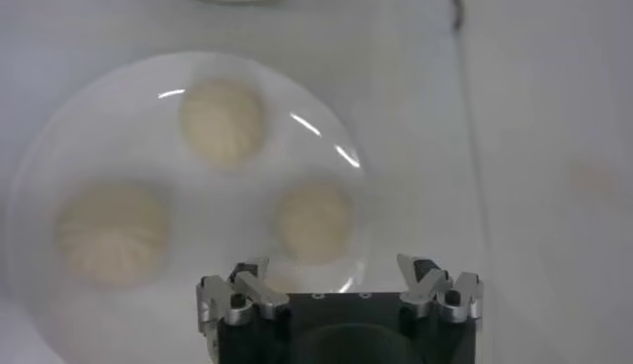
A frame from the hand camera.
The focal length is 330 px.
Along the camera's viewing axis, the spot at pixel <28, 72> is 11.2 inches out.
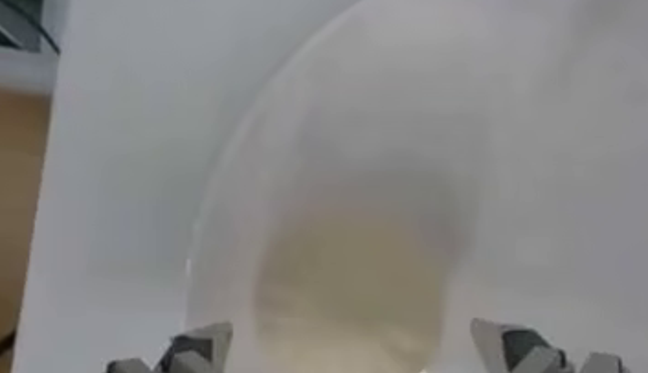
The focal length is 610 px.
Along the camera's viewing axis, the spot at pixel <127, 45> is 10.8 inches out.
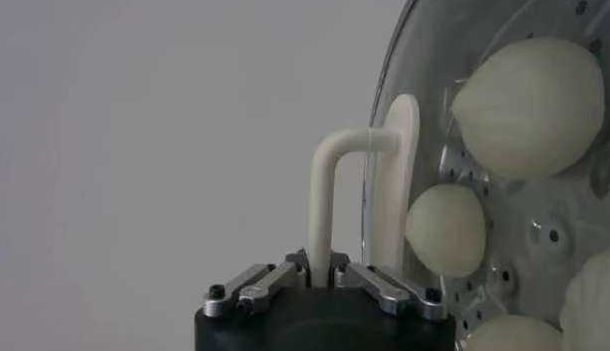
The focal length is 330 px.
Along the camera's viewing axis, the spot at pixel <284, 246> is 21.6 inches out.
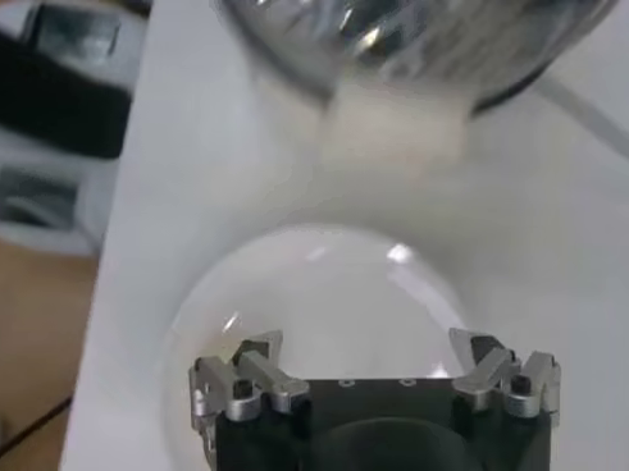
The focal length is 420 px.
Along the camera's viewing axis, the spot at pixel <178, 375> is 16.6 inches out.
